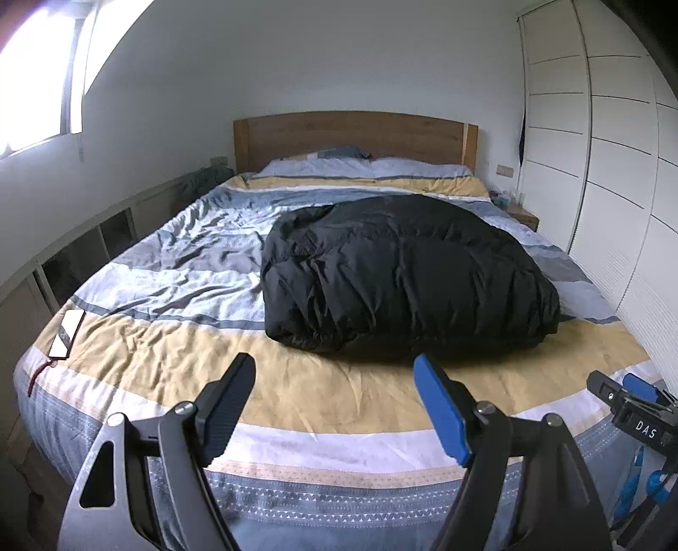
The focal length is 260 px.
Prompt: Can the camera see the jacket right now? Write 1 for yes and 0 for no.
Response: 1

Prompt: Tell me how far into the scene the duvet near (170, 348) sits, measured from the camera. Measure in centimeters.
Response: 39.2

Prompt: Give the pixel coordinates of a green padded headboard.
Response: not visible

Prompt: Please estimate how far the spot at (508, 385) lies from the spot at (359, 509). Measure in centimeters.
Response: 24.6

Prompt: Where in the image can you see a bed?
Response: (297, 441)

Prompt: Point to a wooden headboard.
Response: (352, 136)

